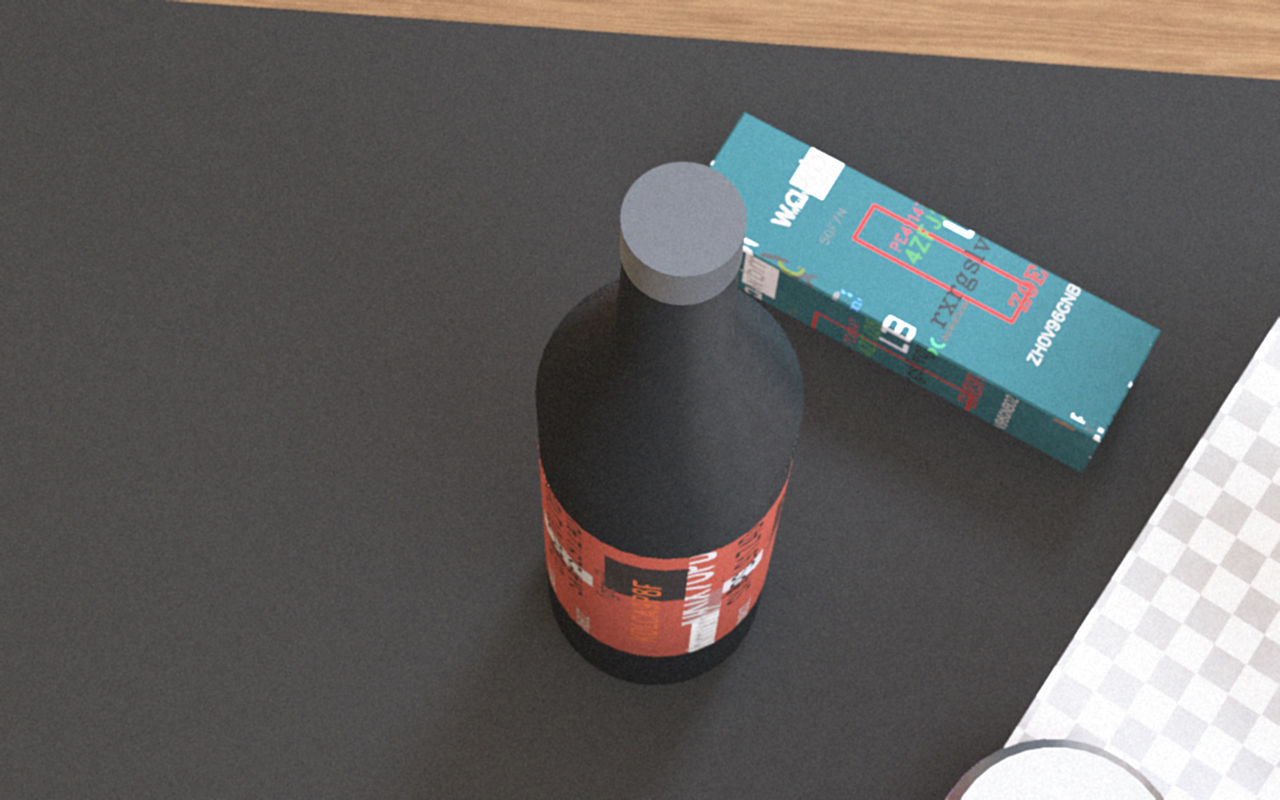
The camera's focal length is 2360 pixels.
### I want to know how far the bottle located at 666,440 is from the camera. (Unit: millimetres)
631 millimetres.

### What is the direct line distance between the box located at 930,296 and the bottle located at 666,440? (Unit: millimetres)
240 millimetres.

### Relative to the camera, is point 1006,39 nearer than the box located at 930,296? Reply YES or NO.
NO.

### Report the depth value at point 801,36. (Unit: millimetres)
1828 millimetres.

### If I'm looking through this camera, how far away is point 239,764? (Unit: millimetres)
815 millimetres.

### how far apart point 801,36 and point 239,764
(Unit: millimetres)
1123 millimetres.

